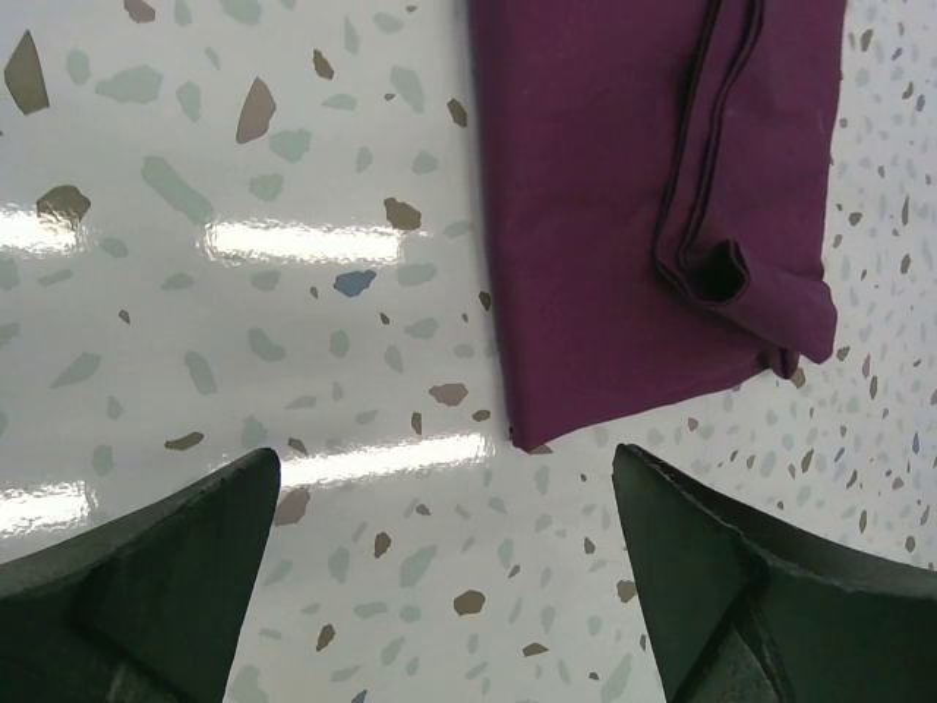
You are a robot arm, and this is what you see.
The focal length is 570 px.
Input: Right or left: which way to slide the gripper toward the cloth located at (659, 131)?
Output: Compared with the jaws, the cloth located at (659, 131) is off to the right.
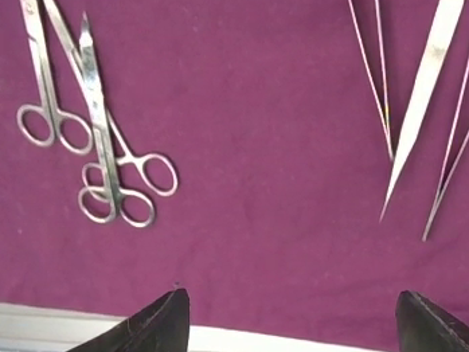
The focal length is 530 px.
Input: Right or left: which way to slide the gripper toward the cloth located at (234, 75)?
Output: Compared with the jaws, the cloth located at (234, 75) is off to the left.
